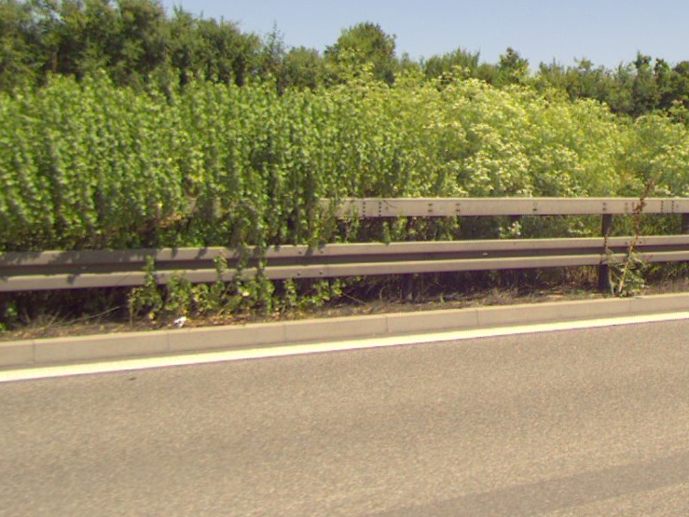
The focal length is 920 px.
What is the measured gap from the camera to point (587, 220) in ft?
36.5

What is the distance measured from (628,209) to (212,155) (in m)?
4.94

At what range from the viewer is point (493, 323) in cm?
880

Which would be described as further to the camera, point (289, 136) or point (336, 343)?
point (289, 136)

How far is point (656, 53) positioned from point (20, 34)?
93.4ft

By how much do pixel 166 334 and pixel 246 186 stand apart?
56.2 inches

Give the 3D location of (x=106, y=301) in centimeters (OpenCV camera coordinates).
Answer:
(-207, 35, 861)

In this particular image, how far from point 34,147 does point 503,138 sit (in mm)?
4841

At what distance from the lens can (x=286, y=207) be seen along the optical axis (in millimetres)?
8867

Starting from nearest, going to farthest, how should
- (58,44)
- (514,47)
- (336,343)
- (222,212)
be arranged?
(336,343), (222,212), (58,44), (514,47)

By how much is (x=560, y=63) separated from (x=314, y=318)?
3772 centimetres

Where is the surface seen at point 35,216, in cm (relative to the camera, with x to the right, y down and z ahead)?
(-246, -35, 791)

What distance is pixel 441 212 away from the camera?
10077mm

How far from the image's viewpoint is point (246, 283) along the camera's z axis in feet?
27.3

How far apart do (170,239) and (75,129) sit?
120 cm

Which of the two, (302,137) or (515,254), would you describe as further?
(515,254)

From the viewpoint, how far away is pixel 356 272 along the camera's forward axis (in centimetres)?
923

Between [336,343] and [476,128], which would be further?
[476,128]

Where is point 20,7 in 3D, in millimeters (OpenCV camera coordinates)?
(-10721, -8117, 32114)

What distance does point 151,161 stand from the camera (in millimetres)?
8115

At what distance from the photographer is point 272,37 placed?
3619cm

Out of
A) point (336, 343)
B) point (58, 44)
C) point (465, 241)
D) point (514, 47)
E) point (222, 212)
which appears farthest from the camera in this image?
point (514, 47)

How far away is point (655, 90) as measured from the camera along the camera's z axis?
44.8 m
